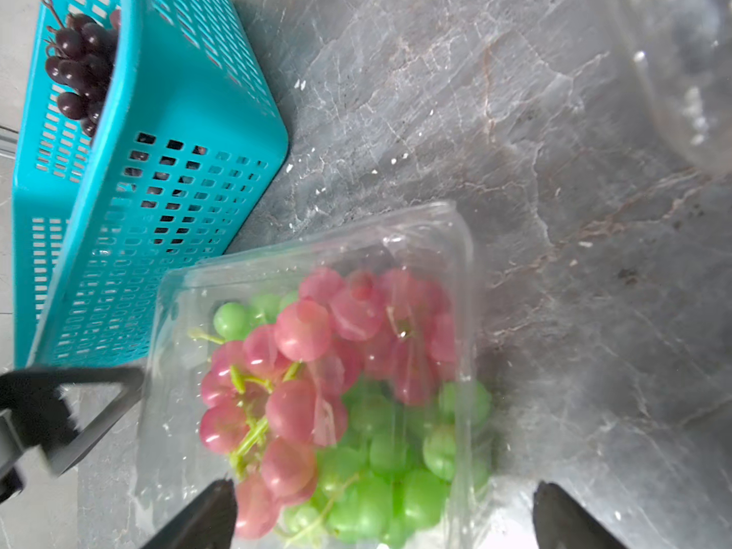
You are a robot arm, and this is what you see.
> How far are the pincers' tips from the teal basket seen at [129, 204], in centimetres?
Approximately 19.6 centimetres.
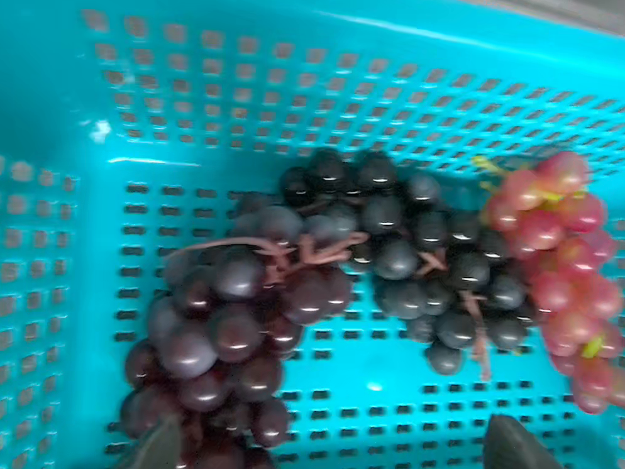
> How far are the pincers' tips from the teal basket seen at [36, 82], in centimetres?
Approximately 13.9 centimetres.
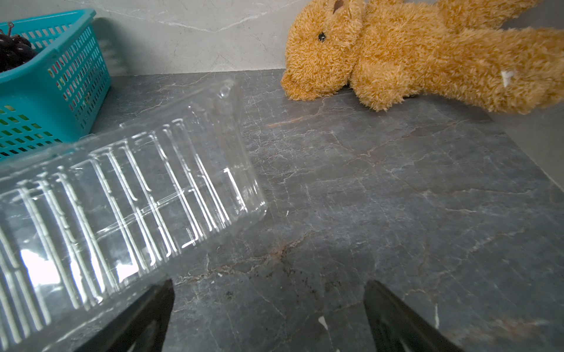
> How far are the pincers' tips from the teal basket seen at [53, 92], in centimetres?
Approximately 32.7 centimetres.
